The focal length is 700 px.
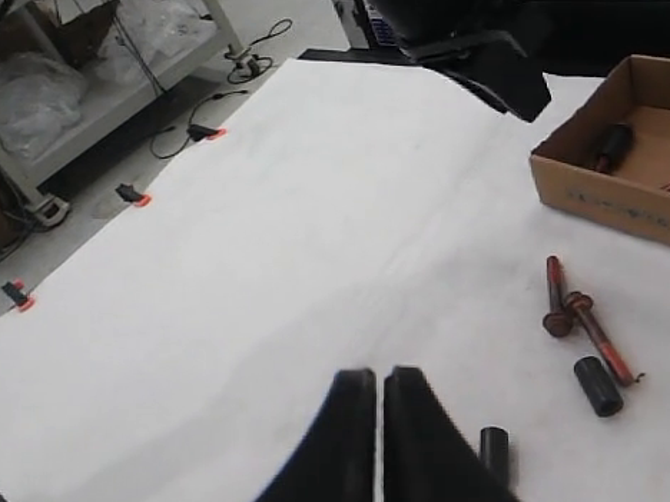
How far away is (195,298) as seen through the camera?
0.66 metres

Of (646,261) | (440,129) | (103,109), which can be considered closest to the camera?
(646,261)

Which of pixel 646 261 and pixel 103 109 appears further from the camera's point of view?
pixel 103 109

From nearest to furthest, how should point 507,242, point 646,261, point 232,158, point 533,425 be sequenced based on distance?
point 533,425 < point 646,261 < point 507,242 < point 232,158

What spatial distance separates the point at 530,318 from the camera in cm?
49.1

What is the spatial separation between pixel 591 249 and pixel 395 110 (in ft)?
1.02

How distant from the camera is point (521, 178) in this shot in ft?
1.96

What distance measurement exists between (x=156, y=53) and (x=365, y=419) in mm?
2780

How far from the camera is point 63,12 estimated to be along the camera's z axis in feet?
9.45

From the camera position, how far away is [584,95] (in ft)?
2.11

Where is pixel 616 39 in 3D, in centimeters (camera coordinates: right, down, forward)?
(27.8, -21.0, 67.6)

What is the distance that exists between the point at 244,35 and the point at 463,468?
3.15m

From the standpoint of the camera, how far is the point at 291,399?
0.53 meters

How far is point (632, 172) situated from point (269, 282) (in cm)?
31.9

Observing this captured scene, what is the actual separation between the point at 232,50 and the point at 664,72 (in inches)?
95.18

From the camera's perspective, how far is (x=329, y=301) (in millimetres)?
583

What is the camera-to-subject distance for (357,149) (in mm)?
729

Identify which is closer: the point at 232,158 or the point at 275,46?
the point at 232,158

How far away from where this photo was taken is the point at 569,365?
1.484 feet

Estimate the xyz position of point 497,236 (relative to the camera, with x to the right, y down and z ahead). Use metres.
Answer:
(0.131, -0.011, 0.560)

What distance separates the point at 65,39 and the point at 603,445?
9.444ft

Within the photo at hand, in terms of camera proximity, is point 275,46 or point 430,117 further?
point 275,46

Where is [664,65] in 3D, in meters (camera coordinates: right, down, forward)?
(0.270, -0.152, 0.558)
